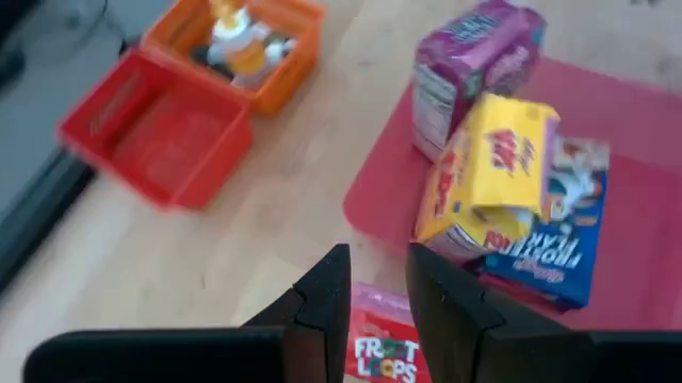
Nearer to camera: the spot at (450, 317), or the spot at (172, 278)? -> The spot at (450, 317)
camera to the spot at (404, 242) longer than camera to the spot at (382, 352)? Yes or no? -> Yes
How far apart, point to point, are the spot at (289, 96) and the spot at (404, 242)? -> 18.7 centimeters
